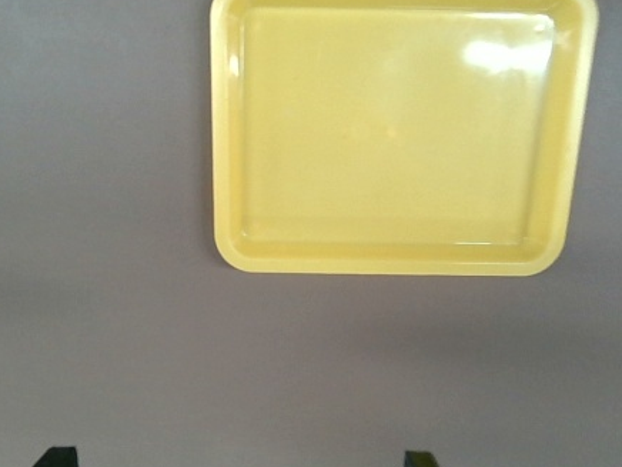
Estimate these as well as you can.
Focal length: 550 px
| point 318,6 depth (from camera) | 504 millimetres |
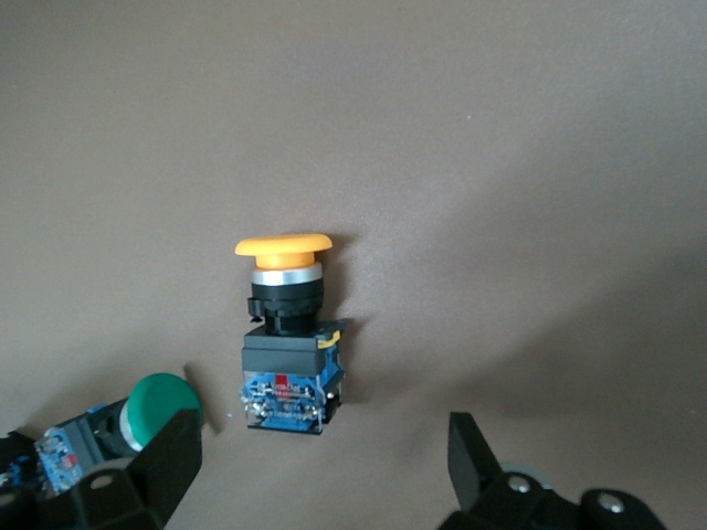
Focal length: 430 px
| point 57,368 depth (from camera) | 236 millimetres |
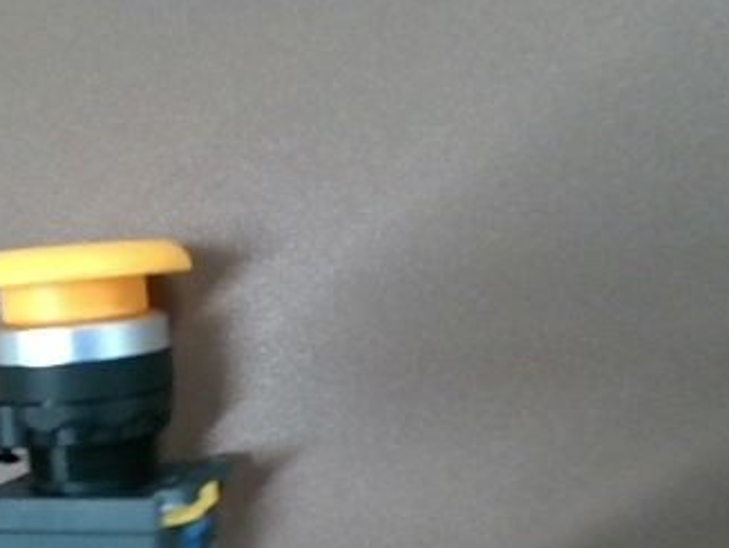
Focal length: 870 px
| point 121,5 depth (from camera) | 159 millimetres |
